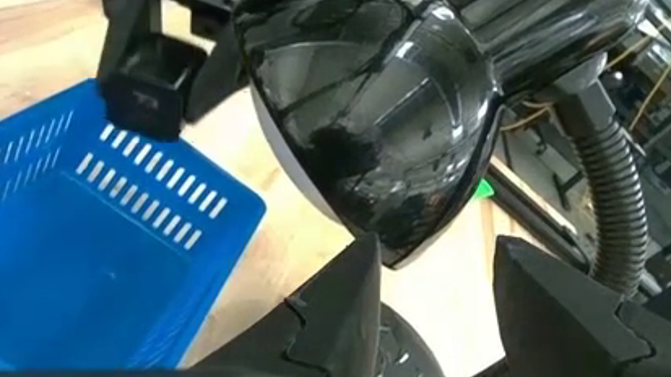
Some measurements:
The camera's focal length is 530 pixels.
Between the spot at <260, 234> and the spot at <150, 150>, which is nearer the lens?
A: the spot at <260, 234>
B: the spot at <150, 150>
B
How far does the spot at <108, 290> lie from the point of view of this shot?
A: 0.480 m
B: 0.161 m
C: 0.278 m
C
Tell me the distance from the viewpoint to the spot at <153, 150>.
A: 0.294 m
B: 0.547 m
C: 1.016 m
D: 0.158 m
A
